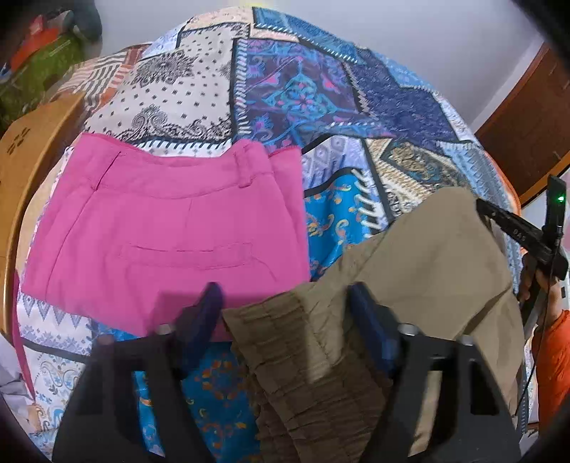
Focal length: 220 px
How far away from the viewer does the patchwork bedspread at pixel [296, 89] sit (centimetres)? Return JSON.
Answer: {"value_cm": 26.6}
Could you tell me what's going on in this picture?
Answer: A patchwork bedspread in blues and floral prints is covered by a bright pink cloth and a rumpled olive-brown one. Blurry dark gripper fingers reach in from the bottom, and another black gripper at the right is holding the olive-brown cloth.
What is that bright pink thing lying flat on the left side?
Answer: A piece of pink cloth
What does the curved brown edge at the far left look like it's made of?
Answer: Wood
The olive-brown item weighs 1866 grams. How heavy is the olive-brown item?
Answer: The olive-brown item weighs 1866 grams.
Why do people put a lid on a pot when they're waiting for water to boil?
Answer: A lid keeps the heat and steam in, so the water boils sooner.
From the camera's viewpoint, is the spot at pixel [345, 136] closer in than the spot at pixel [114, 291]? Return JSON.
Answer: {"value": false}
